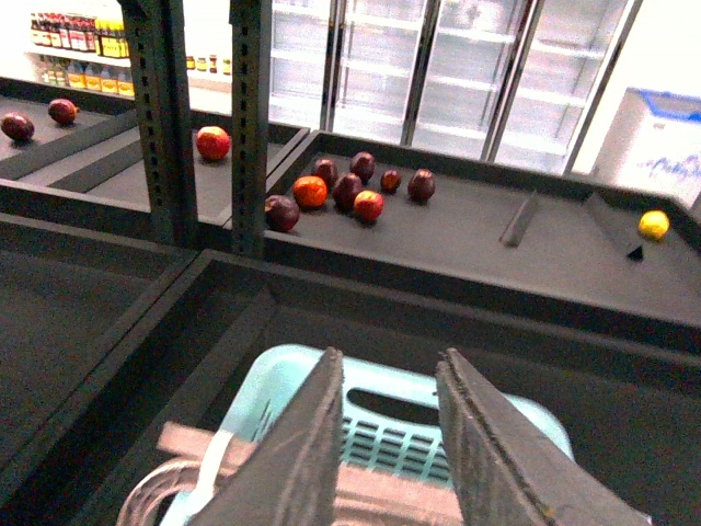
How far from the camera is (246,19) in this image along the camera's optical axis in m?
0.593

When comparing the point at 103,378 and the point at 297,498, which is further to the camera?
the point at 103,378

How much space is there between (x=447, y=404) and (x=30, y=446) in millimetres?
534

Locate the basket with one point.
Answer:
[382, 401]

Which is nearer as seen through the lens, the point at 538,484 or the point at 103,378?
the point at 538,484

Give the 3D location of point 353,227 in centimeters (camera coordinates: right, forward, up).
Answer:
(0.8, 103.6, 9.8)

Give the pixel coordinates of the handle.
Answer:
(377, 506)

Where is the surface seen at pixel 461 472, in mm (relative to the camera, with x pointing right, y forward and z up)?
(20, 79, -37)

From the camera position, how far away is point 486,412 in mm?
75

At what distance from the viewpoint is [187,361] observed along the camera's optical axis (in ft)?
2.121

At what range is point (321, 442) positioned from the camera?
7.4 cm

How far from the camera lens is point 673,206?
121.5 cm

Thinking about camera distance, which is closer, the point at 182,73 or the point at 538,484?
the point at 538,484

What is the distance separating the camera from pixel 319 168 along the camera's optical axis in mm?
1157

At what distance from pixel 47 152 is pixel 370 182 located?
0.872 metres

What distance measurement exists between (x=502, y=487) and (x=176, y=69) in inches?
29.01

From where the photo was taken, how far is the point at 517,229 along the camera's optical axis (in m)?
1.081

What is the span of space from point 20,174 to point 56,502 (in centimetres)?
93.6

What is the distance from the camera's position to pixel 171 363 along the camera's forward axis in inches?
25.23
